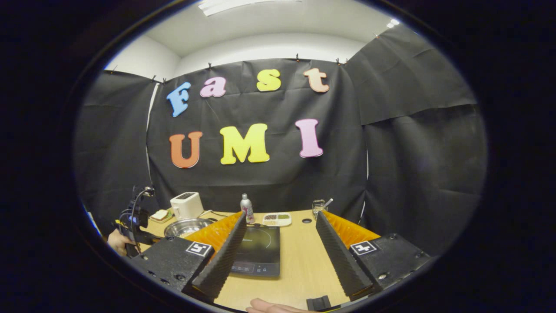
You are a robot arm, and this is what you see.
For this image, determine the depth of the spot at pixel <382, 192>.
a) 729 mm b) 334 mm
a) 729 mm
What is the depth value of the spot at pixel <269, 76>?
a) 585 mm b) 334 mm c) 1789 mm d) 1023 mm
d) 1023 mm
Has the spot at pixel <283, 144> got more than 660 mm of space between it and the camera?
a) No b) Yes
b) Yes
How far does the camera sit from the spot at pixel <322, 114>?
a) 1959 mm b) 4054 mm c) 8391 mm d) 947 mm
d) 947 mm
